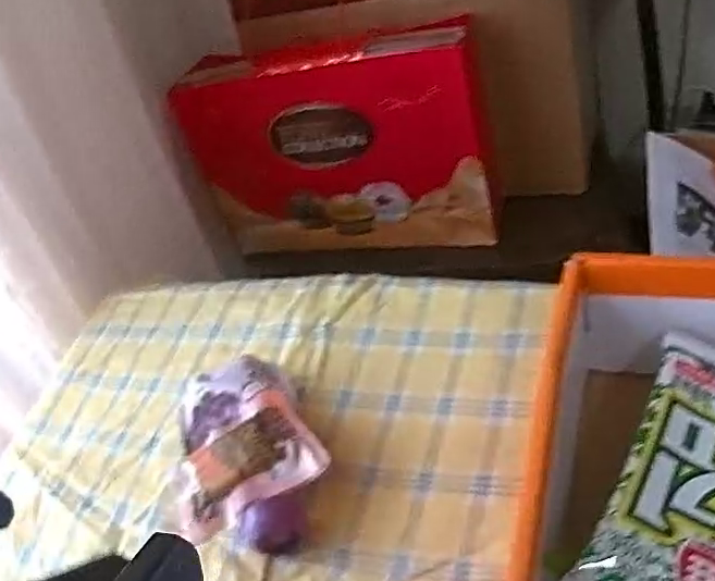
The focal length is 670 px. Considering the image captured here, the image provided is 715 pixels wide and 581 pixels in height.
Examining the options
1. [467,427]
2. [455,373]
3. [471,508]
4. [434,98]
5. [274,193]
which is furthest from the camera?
[274,193]

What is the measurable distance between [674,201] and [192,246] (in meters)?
0.487

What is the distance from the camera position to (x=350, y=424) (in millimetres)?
358

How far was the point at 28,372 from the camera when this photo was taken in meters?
0.544

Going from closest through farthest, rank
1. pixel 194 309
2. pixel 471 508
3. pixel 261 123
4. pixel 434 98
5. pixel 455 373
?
pixel 471 508
pixel 455 373
pixel 194 309
pixel 434 98
pixel 261 123

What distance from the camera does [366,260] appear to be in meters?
0.759

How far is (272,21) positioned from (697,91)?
2.165ft

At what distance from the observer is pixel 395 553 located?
11.52 inches

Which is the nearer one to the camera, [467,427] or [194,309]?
[467,427]

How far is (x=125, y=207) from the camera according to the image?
0.589 meters

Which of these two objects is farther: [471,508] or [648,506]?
[471,508]

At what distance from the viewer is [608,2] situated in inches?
33.32

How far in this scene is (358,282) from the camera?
0.439m

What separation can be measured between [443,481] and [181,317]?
24.5 centimetres

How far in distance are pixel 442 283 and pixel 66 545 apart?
28.1 cm

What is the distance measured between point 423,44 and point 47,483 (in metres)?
0.478

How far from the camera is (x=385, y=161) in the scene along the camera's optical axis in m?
0.678

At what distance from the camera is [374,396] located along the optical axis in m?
0.367

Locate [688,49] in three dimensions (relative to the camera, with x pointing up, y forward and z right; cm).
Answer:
(38.2, 88.8, 48.6)

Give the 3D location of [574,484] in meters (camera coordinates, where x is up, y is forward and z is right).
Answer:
(-0.089, 0.287, 0.098)

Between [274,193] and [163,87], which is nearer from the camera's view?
[163,87]

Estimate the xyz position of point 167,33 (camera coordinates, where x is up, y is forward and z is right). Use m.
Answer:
(0.280, 0.679, -0.216)

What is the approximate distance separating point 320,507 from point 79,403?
0.218 m
